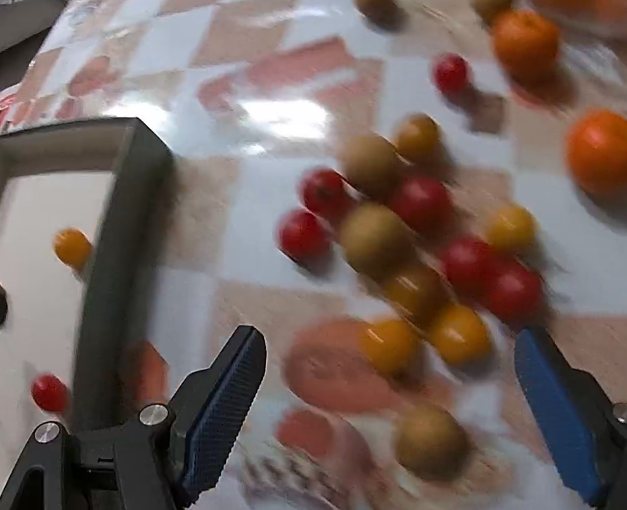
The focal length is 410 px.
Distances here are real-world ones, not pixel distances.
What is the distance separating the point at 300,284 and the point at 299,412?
0.055 metres

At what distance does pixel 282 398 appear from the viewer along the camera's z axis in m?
0.166

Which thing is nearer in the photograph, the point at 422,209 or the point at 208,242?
the point at 422,209

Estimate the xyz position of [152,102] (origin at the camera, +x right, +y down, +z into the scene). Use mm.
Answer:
(-109, -95, 237)

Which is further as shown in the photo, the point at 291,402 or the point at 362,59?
the point at 362,59

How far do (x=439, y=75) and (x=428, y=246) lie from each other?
0.081 meters

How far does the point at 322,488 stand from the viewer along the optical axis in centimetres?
15.2

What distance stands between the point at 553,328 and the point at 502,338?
0.022m

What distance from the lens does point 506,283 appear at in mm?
134

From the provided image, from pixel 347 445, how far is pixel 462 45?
8.02 inches

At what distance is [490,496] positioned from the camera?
0.430 feet

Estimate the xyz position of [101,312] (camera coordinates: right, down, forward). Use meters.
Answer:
(-0.107, 0.030, 0.182)

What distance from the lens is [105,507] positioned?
170 mm

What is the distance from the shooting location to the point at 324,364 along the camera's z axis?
0.542 feet

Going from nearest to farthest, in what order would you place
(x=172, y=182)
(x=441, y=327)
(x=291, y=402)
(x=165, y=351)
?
1. (x=441, y=327)
2. (x=291, y=402)
3. (x=165, y=351)
4. (x=172, y=182)

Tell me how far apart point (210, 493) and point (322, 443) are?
64 mm

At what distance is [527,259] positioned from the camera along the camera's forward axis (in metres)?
0.151

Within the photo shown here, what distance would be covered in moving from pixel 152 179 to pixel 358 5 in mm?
149

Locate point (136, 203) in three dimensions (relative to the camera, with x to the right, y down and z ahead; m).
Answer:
(-0.095, -0.026, 0.201)

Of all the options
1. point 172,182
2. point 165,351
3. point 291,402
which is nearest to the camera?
point 291,402

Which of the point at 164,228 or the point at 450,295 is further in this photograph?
the point at 164,228

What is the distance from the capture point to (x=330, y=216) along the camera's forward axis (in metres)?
0.178

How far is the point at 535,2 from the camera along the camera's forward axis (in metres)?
0.162
